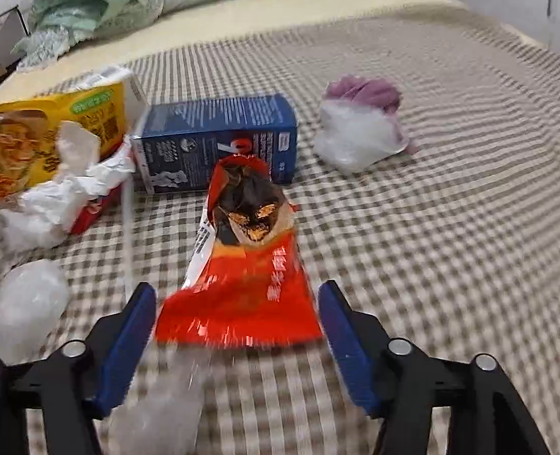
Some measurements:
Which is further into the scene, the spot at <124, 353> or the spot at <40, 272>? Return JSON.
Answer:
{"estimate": "spot at <40, 272>"}
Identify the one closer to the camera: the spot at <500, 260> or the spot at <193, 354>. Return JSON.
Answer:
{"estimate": "spot at <193, 354>"}
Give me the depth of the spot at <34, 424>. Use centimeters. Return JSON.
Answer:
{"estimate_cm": 11.7}
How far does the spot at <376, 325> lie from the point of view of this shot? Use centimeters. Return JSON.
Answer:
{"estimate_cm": 8.8}
